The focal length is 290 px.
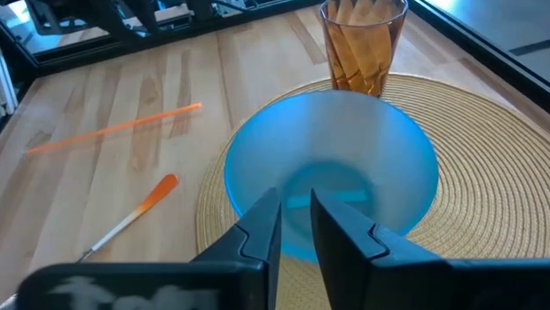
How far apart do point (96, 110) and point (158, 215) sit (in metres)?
0.259

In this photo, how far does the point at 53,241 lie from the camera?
0.310 m

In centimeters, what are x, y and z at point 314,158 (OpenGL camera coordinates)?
(4.4, -0.4, -31.9)

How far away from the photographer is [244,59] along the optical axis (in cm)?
49.0

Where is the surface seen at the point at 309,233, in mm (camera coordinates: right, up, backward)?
(32, -74, -272)

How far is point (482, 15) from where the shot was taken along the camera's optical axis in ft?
6.416

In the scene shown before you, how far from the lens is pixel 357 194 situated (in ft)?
0.950

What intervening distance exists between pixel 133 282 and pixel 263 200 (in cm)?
6.0

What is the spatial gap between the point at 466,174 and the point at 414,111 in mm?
99

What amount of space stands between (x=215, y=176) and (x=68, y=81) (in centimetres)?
41.4

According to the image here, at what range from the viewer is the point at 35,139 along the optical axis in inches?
17.15

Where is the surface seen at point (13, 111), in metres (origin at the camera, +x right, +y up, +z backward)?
(-0.458, 0.076, -0.498)

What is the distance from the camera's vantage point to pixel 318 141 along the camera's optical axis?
0.316 meters

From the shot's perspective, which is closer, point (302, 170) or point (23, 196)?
point (302, 170)

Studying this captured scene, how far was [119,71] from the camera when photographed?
53.3 centimetres

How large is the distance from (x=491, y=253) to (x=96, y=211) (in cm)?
39.5

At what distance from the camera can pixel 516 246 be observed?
9.27 inches

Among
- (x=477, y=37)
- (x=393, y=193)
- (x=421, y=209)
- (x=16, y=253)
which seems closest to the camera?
(x=421, y=209)

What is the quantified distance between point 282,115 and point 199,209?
13.3 cm

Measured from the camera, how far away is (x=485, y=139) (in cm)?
30.6

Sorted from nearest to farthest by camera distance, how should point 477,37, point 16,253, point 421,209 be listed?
point 421,209 < point 16,253 < point 477,37

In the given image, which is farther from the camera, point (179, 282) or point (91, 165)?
point (91, 165)

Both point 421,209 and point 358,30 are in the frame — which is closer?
point 421,209
